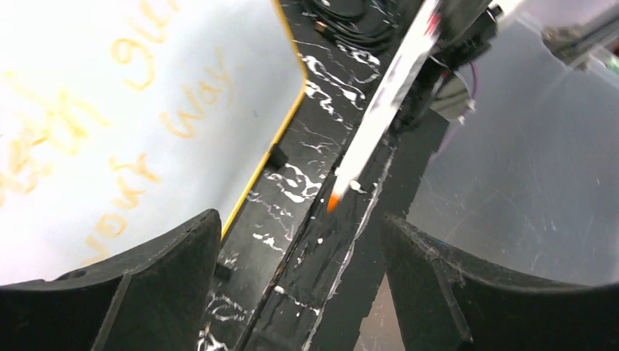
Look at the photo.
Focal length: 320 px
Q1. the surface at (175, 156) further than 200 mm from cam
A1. yes

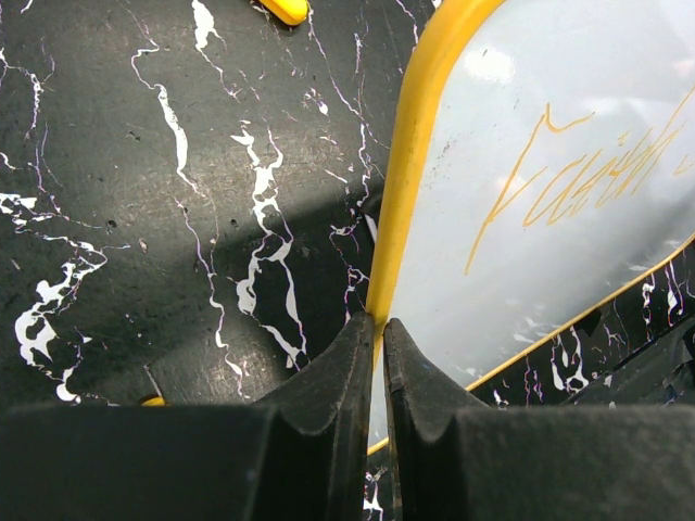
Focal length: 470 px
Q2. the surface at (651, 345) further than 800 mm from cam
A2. no

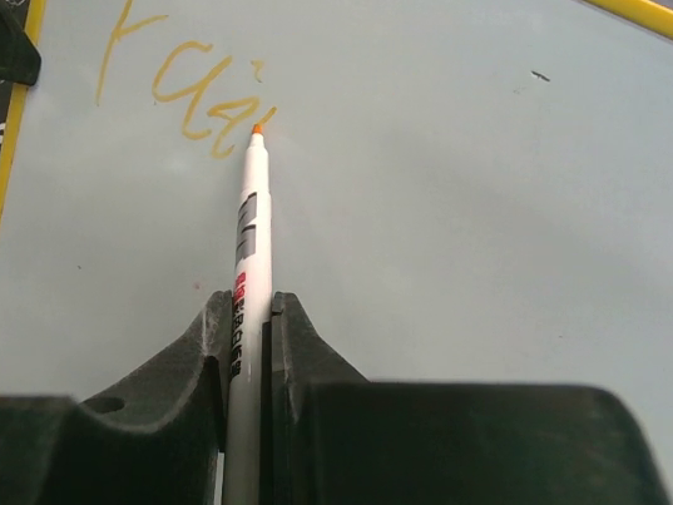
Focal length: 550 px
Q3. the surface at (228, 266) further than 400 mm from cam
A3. no

